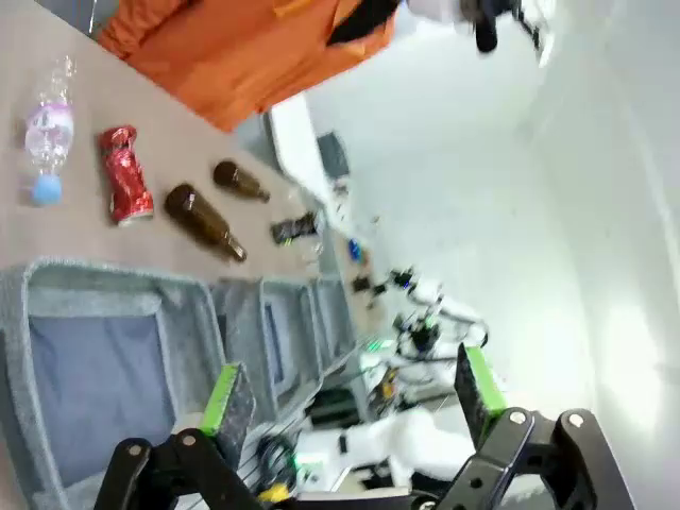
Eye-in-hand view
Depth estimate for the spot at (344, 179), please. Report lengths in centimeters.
252.1 centimeters.
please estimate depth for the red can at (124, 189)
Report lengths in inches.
16.2 inches.
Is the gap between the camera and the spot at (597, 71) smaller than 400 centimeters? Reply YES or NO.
YES.
